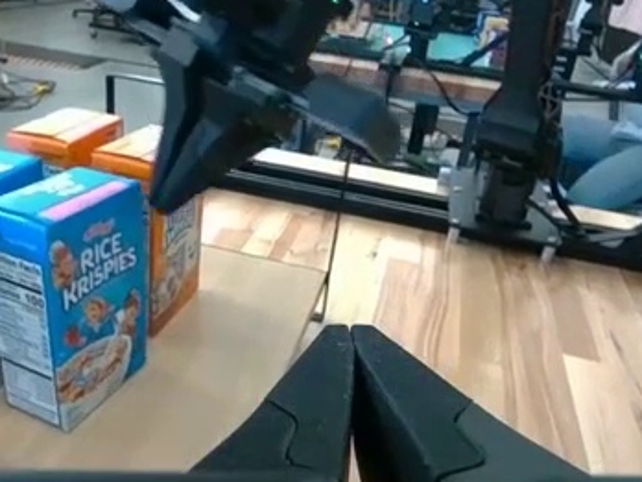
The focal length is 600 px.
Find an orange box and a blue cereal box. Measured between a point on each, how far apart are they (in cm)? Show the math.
Orange box: pixel (122, 159), depth ≈ 35.0 cm
Blue cereal box: pixel (65, 226), depth ≈ 27.6 cm
Gap in the image plane ≈ 4.2 cm
Depth gap = 35.0 - 27.6 = 7.4 cm
Straight-line distance = sqrt(gap in the image plane^2 + depth gap^2) = sqrt(4.2^2 + 7.4^2) = 8.5 cm
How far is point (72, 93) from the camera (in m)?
4.123
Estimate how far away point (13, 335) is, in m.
0.301
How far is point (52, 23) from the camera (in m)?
5.784
